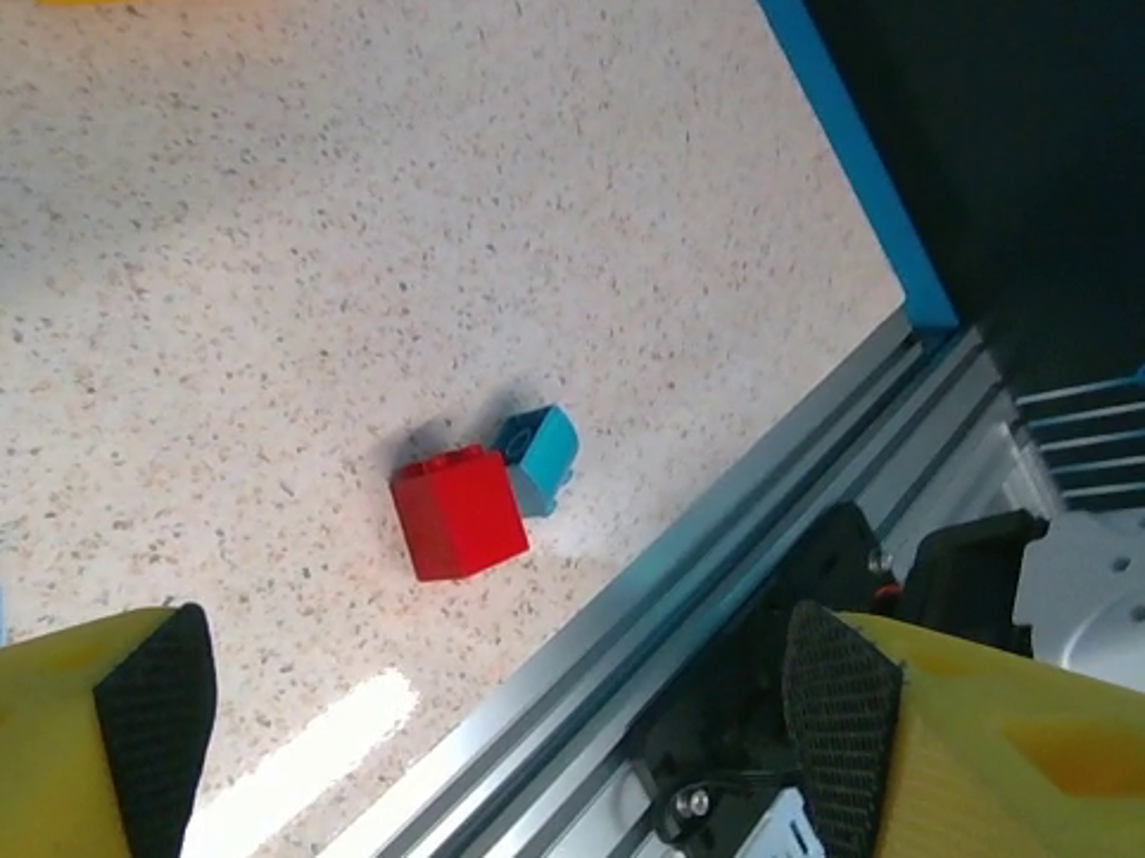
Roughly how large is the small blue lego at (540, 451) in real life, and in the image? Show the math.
Physical size: about 3.5 cm
Edge pixels: (524, 412), (557, 491)
Size in the image = sqrt((557 - 524)^2 + (491 - 412)^2) = 86 px
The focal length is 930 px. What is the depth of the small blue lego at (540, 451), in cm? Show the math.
Depth = focal length * physical size / size in the image = 930 * 3.5 / 86 = 37.8 cm
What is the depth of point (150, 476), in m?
0.300
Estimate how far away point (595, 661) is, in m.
0.385
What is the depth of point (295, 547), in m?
0.322
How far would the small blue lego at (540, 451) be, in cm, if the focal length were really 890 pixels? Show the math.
Depth = focal length * physical size / size in the image = 890 * 3.5 / 86 = 36.2 cm
